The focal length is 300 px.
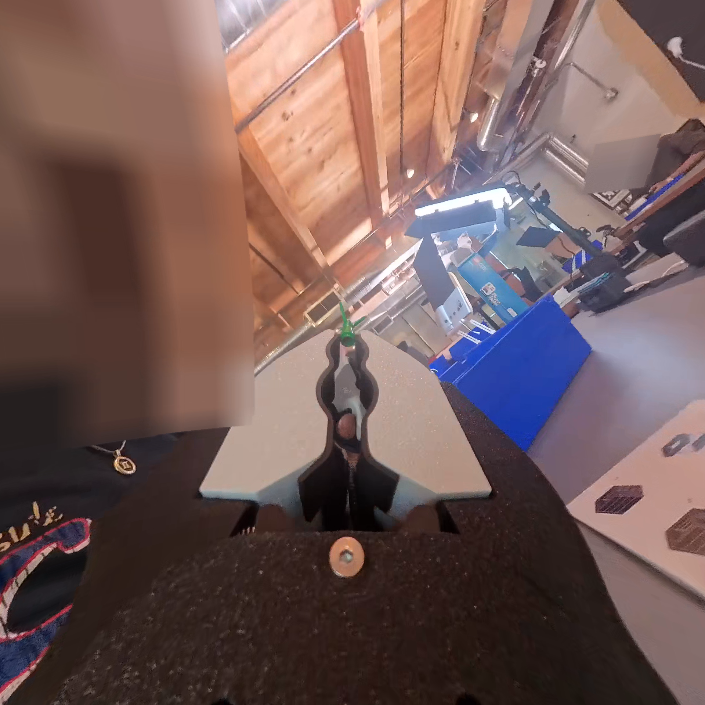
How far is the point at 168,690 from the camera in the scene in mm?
37

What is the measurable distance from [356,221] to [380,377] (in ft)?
17.515

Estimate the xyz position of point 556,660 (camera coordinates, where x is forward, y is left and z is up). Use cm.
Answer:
(4.0, -2.8, -4.2)

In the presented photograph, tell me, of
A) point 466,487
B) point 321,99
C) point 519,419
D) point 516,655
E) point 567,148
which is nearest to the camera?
point 516,655

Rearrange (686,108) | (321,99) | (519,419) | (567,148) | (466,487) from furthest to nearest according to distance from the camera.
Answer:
1. (567,148)
2. (321,99)
3. (686,108)
4. (519,419)
5. (466,487)

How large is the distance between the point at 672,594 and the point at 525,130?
666.6cm

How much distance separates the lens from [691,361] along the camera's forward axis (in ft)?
0.814

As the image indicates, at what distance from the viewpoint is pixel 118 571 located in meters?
0.051

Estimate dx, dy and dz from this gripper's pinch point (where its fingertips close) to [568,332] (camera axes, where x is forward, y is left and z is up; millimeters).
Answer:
(282, -314, 20)

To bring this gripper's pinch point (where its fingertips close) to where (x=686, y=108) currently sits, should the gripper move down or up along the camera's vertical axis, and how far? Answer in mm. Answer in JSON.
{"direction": "up", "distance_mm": 278}

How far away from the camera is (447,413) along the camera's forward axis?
0.277 feet

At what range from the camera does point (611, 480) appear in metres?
0.195

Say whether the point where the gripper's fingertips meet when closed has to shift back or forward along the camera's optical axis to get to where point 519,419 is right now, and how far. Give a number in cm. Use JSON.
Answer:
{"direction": "forward", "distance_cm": 18.0}

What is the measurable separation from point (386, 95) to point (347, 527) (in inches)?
171.43

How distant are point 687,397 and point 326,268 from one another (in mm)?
4778

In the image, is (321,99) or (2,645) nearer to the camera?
(2,645)

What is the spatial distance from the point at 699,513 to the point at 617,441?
97 millimetres

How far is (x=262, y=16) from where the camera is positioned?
1.448 m

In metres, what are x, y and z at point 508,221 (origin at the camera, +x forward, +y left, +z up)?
(0.947, -0.498, 0.418)

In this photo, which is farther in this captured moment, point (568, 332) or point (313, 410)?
point (568, 332)

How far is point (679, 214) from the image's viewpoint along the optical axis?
1622 millimetres

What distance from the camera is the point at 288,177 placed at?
3368mm

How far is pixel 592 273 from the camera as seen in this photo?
613 millimetres

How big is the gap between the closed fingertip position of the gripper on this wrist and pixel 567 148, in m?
6.550

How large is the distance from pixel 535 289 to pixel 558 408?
4.704 meters

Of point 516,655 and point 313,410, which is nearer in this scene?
point 516,655

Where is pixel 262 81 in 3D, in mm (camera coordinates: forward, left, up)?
(2404, 733, 2201)
